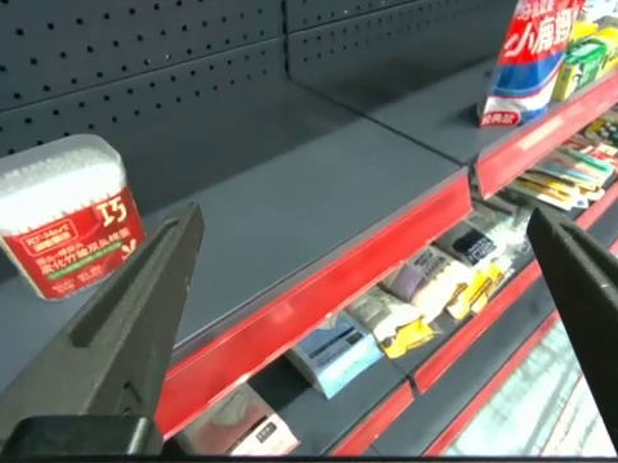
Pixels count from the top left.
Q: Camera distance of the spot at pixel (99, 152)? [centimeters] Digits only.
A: 31.8
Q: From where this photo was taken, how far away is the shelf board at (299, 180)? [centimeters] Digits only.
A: 41.6
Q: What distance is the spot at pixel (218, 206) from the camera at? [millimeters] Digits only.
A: 404
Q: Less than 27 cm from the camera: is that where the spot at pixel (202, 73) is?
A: No
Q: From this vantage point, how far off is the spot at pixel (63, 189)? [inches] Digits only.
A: 12.0
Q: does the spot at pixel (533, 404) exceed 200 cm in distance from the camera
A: No
